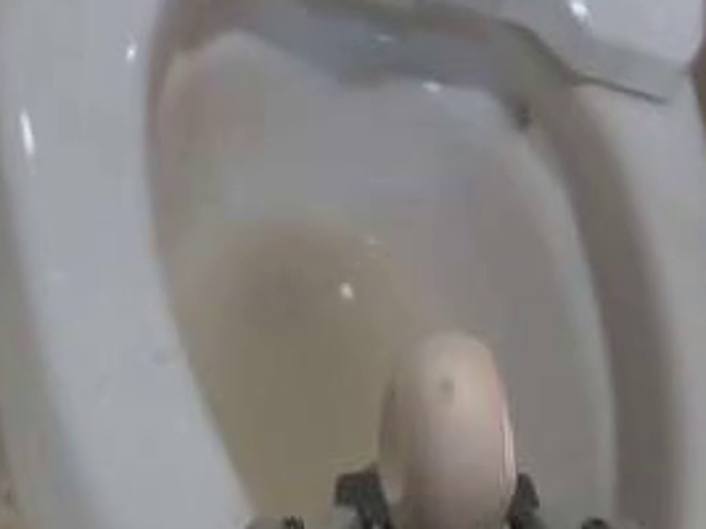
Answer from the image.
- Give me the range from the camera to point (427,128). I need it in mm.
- 565 mm
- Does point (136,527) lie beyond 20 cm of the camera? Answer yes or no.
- Yes
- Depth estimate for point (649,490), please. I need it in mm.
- 430 mm
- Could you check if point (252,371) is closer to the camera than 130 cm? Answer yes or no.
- Yes
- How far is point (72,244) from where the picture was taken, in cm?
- 32.4 cm
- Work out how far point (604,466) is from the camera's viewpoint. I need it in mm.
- 468 mm
